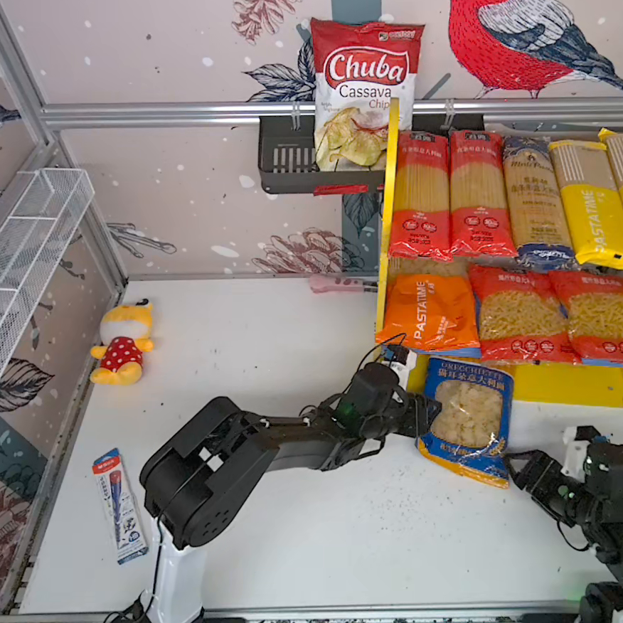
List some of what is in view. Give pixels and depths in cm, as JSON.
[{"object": "dark blue spaghetti bag", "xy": [541, 227], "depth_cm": 69.0}, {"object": "red Chuba cassava chips bag", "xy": [349, 131], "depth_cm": 88.7}, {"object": "yellow plush toy red dress", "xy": [125, 329], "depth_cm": 106.2}]
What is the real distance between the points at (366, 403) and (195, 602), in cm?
32.9
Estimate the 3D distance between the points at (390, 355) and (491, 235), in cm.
26.1
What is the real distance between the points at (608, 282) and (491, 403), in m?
0.309
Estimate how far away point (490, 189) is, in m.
0.745
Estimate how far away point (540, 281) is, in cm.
96.7
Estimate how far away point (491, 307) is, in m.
0.932
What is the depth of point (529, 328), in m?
0.897
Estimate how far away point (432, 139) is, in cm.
82.9
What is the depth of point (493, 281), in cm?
95.3
